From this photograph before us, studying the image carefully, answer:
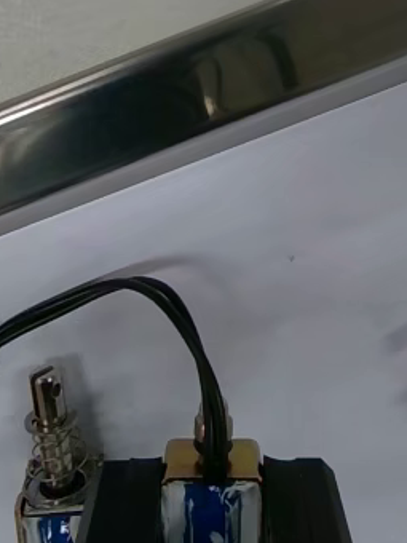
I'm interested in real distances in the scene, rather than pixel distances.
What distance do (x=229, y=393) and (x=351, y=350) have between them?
26 mm

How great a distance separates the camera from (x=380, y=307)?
4.92 inches

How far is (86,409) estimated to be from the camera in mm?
127

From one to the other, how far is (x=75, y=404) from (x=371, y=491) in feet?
0.227

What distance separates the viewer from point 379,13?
72 millimetres

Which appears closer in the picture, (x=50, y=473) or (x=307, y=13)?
(x=307, y=13)

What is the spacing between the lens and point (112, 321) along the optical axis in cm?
11.9

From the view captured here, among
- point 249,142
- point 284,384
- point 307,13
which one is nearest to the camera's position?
point 307,13

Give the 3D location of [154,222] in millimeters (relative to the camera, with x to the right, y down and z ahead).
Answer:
(-9, -9, 111)

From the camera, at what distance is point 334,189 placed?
0.369 ft

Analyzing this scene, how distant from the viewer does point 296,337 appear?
126 mm

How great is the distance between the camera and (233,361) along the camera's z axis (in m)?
0.126

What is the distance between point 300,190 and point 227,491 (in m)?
0.051

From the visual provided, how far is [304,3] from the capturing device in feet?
0.232

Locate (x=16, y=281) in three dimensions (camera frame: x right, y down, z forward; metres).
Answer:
(-0.033, 0.002, 0.113)

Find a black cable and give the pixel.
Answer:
(98,291)

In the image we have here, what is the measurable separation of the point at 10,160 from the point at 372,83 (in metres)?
0.061

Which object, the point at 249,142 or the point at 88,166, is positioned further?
the point at 249,142
